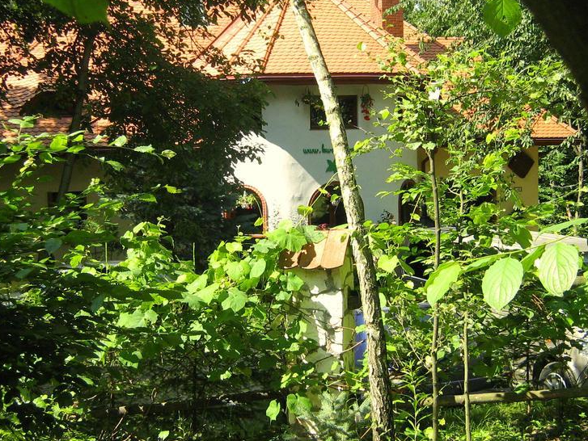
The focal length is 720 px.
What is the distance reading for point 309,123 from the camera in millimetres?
19167

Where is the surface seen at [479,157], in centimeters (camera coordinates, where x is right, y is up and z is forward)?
(124, 42, 484)

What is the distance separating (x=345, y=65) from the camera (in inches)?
746

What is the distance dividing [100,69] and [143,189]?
2.12 m

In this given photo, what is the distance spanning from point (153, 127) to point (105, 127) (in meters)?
1.02

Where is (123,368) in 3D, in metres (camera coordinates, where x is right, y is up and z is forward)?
(-1.21, -1.05, 5.02)

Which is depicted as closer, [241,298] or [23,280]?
[23,280]

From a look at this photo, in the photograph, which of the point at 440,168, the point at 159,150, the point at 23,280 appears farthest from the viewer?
the point at 440,168

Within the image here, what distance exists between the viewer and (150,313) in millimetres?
4296

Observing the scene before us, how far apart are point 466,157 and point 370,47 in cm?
1528

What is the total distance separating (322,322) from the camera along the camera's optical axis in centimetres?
519

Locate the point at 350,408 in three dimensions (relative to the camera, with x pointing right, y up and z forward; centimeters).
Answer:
(41, -135, 512)

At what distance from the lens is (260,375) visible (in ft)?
17.0

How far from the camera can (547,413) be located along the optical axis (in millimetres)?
6024

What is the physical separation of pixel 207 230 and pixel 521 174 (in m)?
11.4

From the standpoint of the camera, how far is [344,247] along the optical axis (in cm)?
518

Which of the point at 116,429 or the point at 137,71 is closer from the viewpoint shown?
the point at 116,429

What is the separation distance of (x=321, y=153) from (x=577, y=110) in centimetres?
648

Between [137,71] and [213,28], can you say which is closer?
[137,71]

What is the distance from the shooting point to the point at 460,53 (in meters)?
4.59

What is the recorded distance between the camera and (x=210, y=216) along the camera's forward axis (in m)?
14.6

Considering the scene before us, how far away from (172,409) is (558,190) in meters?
25.6

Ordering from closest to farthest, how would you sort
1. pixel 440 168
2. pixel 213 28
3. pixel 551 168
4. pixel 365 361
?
pixel 365 361, pixel 440 168, pixel 213 28, pixel 551 168
